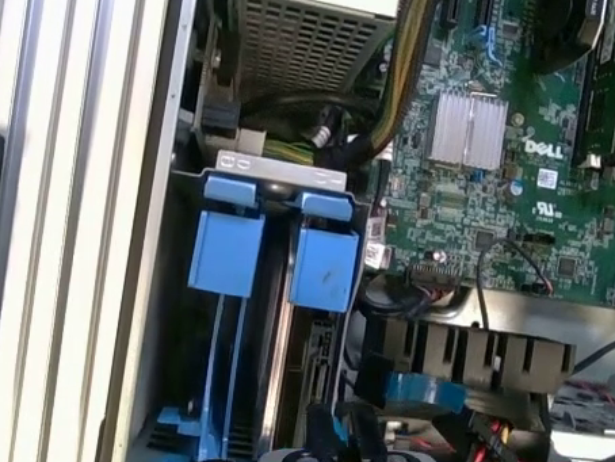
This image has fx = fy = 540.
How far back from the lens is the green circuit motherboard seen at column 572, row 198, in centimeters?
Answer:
34.5 cm
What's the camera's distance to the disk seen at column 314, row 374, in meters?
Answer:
0.187 m
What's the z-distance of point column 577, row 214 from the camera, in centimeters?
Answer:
34.6 cm
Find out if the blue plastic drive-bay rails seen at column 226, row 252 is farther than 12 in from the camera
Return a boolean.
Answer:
False
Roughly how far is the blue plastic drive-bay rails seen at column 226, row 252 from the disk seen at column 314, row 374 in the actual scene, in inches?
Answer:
2.1 in
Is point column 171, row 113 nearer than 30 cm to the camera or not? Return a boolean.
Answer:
True
